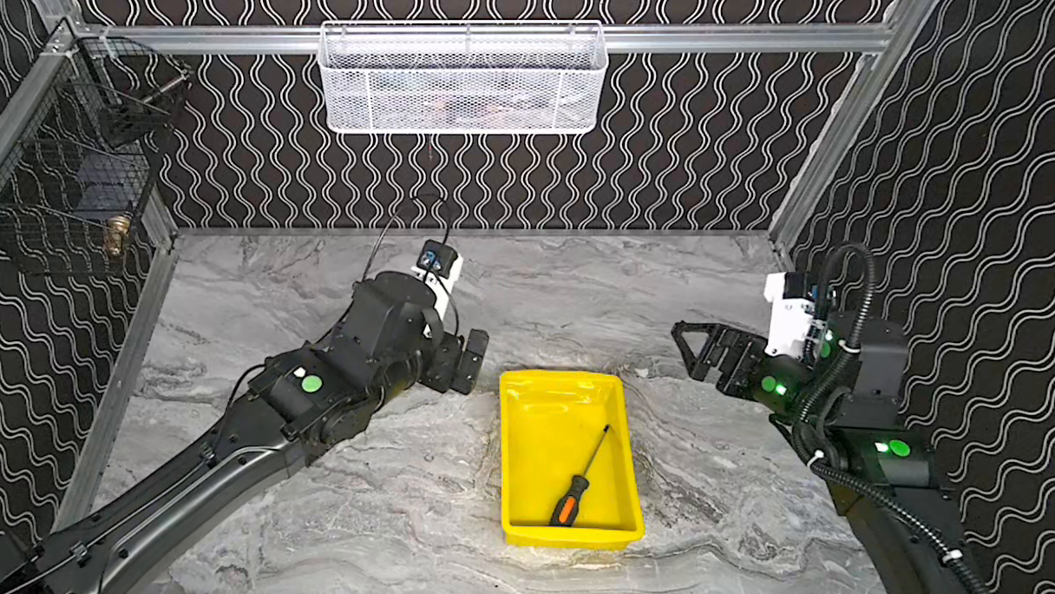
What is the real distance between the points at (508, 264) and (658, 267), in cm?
26.9
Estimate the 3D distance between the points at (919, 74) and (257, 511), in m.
1.13
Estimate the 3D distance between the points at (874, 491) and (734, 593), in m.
0.41
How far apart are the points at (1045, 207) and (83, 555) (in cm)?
97.1
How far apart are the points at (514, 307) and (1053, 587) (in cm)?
74.6
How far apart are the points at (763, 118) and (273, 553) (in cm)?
101.7
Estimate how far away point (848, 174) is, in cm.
108.2
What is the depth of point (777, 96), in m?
1.05
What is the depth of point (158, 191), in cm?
120.0
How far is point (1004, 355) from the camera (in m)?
0.76
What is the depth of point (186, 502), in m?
0.45
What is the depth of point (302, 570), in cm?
84.9
